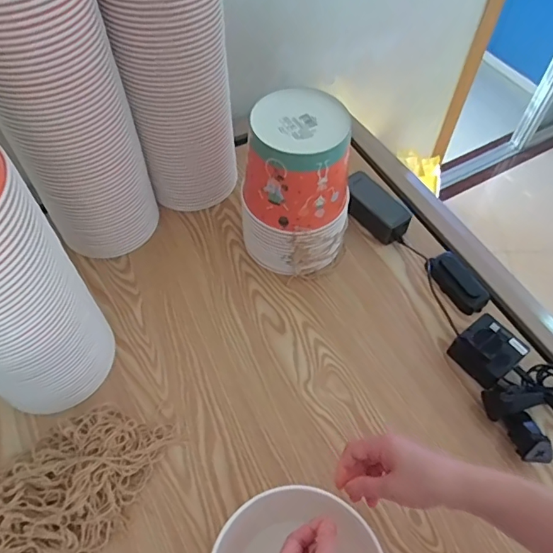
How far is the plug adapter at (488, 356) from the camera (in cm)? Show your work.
Endpoints: (465, 329), (510, 371)
True span ≈ 8.7 cm
Apparent span = √((510 − 465)² + (371 − 329)²) = 62 px
Focal length ≈ 480 px
Distance = focal length × true span / apparent span = 480 × 8.7 / 62 = 67.4 cm
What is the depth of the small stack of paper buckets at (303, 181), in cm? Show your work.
Endpoints: (299, 88), (292, 275)
True span ≈ 27.8 cm
Apparent span = √((299 − 292)² + (275 − 88)²) = 187 px
Distance = focal length × true span / apparent span = 480 × 27.8 / 187 = 71.4 cm
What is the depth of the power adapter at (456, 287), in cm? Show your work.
Endpoints: (437, 255), (480, 311)
True span ≈ 11.2 cm
Apparent span = √((480 − 437)² + (311 − 255)²) = 71 px
Distance = focal length × true span / apparent span = 480 × 11.2 / 71 = 75.7 cm
